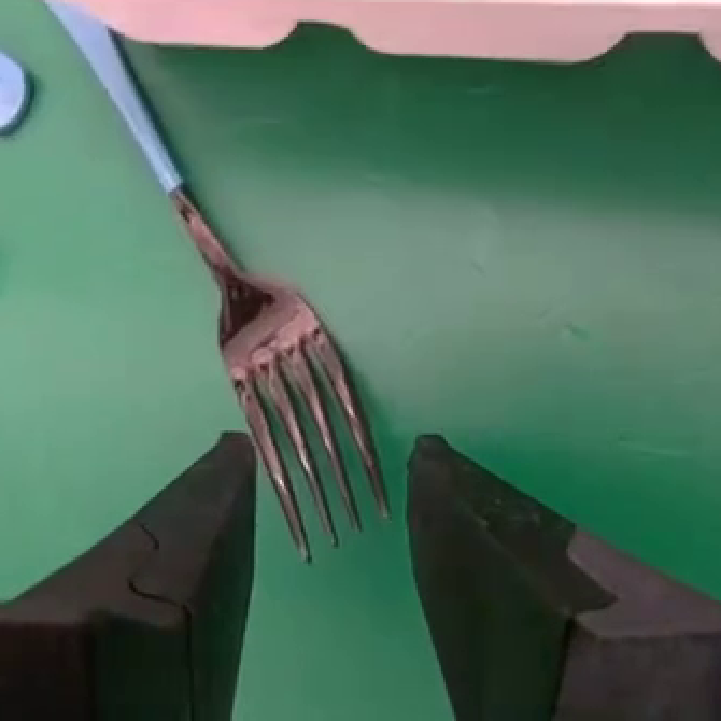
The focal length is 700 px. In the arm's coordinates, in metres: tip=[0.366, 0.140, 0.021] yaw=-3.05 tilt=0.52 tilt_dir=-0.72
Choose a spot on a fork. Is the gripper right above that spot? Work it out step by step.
Fork: pixel (278, 351)
Spot straight below the gripper: (369, 436)
Gap right in the picture ≈ -0.018 m
Gap up in the picture ≈ 0.016 m
Picture right, in the arm's axes = (cos(yaw), sin(yaw)) = (cos(-3.05), sin(-3.05)) = (-0.996, -0.091)
Picture up, in the arm's axes = (-sin(yaw), cos(yaw)) = (0.091, -0.996)
Move = gap right × picture right + gap up × picture up = -0.018 × (-0.996, -0.091) + 0.016 × (0.091, -0.996) = (0.019, -0.014) m
Target = tip + move = (0.366, 0.140) + (0.019, -0.014) = (0.385, 0.126) m
Length of the move = √(0.019² + (-0.014)²) = 0.024 m
Lined up (within 0.02 m)? 0.024 ≥ 0.02, so no
